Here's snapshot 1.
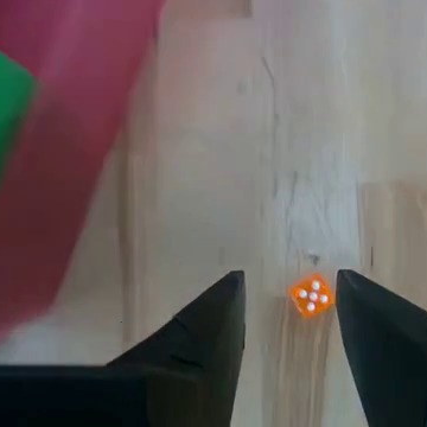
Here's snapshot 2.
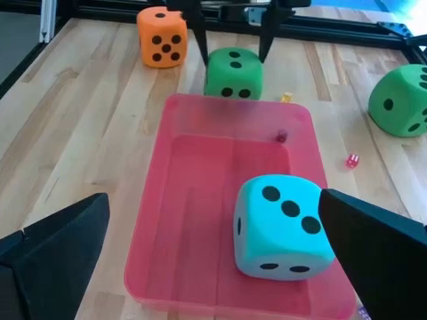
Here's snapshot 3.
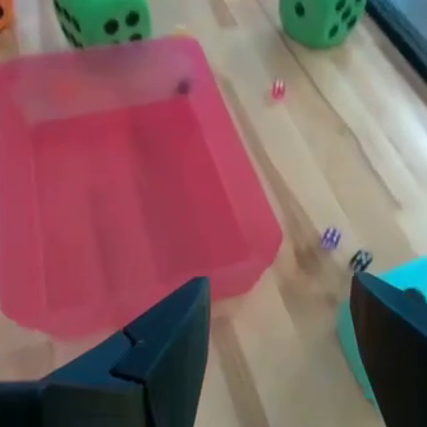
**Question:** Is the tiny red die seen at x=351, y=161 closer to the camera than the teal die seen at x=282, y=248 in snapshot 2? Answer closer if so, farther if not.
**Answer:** farther

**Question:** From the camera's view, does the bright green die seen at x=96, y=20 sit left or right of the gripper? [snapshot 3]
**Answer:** left

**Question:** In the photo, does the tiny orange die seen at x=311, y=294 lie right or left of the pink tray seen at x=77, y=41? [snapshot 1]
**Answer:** right

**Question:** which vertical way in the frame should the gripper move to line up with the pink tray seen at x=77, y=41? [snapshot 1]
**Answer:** up

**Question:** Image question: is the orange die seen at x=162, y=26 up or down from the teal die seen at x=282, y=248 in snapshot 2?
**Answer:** up

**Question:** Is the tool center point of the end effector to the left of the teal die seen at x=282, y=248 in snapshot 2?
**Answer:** yes

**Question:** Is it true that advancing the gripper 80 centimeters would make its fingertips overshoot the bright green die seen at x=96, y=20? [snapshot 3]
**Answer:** yes

